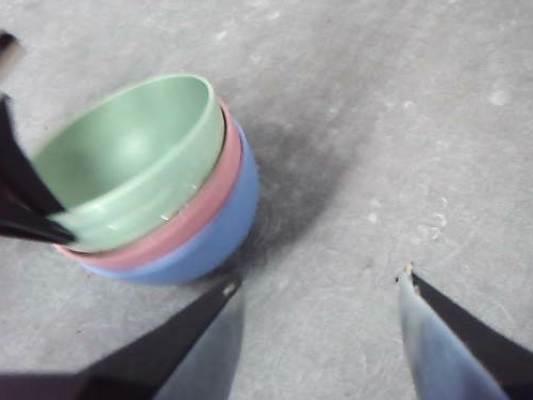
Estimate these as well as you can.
**How far must I translate sideways so my jaws align with the blue bowl seen at (211, 247)? A rough figure will do.**
left: 70mm

**Along the gripper's pointing direction, would the green bowl seen at (130, 161) lie beyond a 590mm advance?**
no

**What distance along the pointing axis separates the jaws from the blue bowl seen at (211, 247)? A rough figure will do.**
156mm

**Must the jaws be moved left so they line up with the green bowl seen at (130, 161)?**
yes

